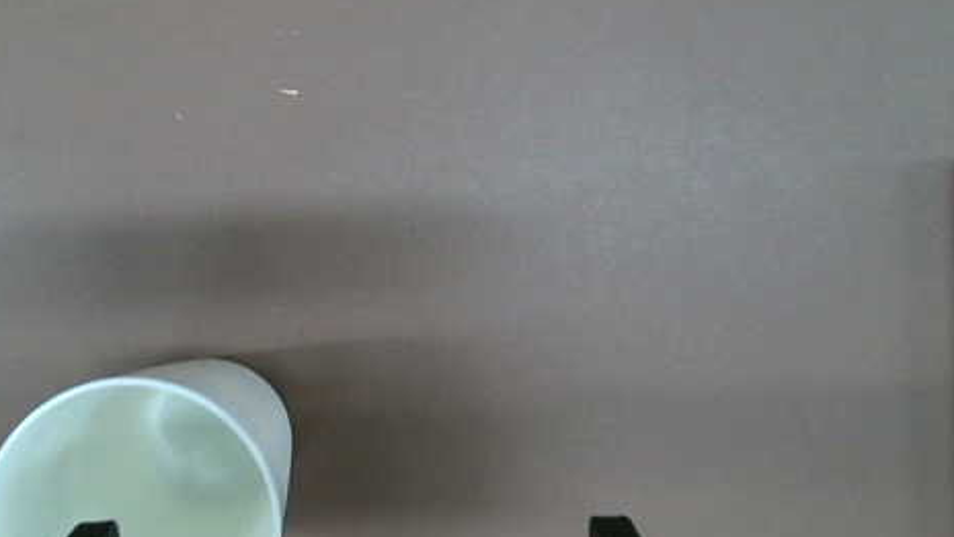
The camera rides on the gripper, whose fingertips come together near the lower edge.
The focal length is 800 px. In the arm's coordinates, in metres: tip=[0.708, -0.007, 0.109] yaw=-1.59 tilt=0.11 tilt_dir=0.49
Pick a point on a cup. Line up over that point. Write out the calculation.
Cup: at (177, 451)
Spot straight below the gripper: (391, 408)
Error right in the image ≈ -0.076 m
Error up in the image ≈ -0.015 m
Image right, in the arm's axes = (cos(yaw), sin(yaw)) = (cos(-1.59), sin(-1.59)) = (-0.019, -1.000)
Image up, in the arm's axes = (-sin(yaw), cos(yaw)) = (1.000, -0.019)
Move = error right * image right + error up * image up = -0.076 * (-0.019, -1.000) + (-0.015) * (1.000, -0.019) = (-0.014, 0.076) m
Goal = tip + move = (0.708, -0.007) + (-0.014, 0.076) = (0.694, 0.069) m
Length of the move = sqrt((-0.014)^2 + 0.076^2) = 0.077 m
Lined up before the move (within 0.02 m)? 0.077 >= 0.02, so no
